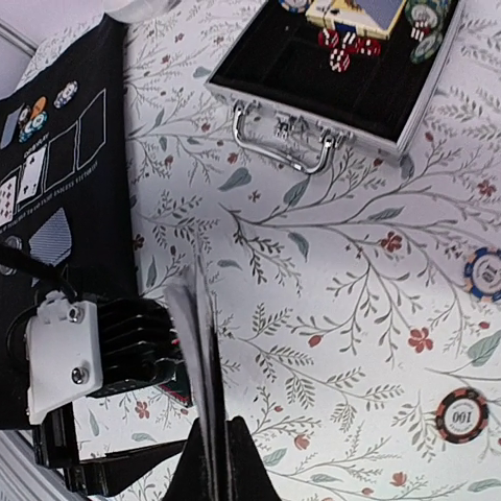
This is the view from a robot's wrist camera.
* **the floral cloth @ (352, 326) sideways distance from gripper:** 99 millimetres to the right.
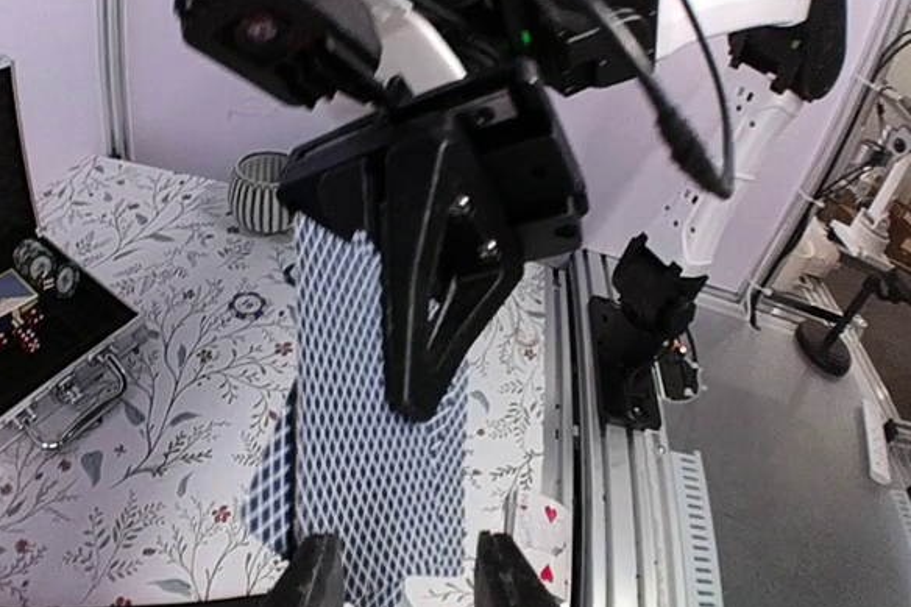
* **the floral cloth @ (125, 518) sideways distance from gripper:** 209 millimetres to the left.
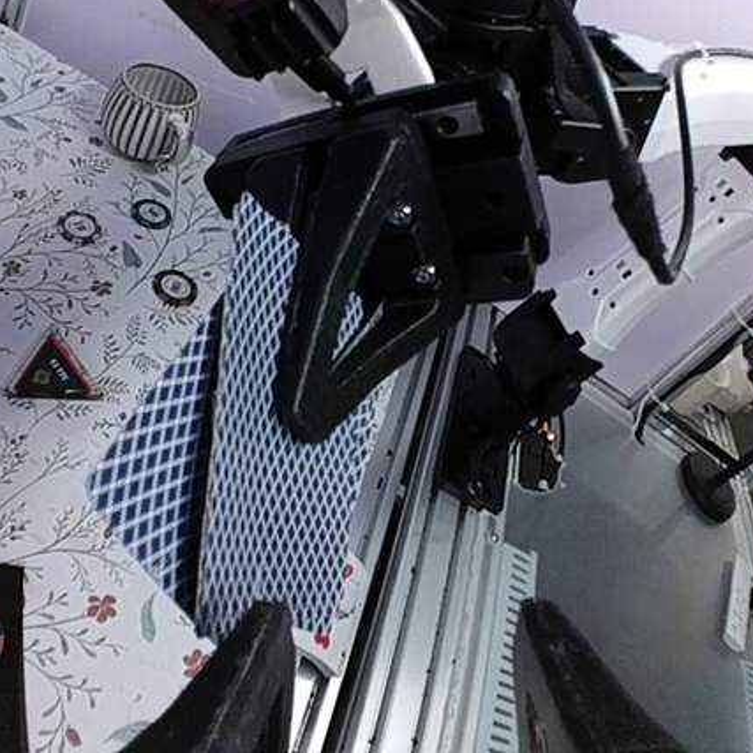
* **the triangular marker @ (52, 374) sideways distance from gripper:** 237 millimetres to the left.
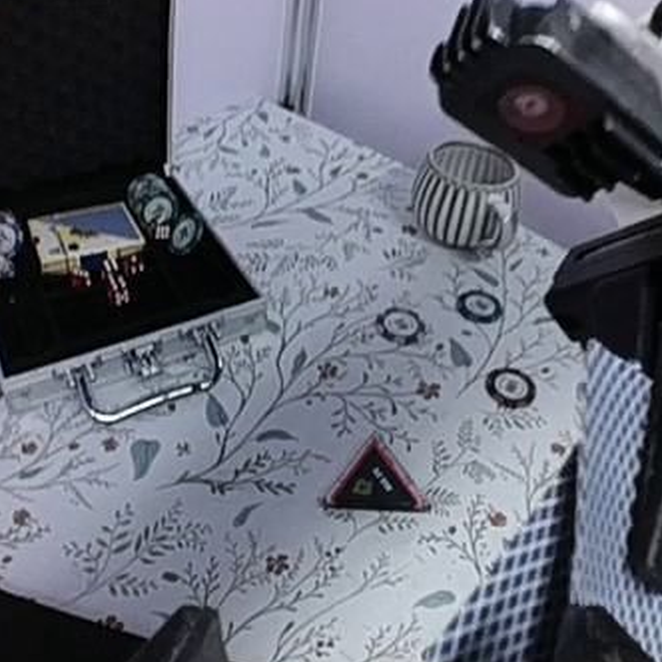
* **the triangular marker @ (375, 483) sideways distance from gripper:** 10 millimetres to the left.
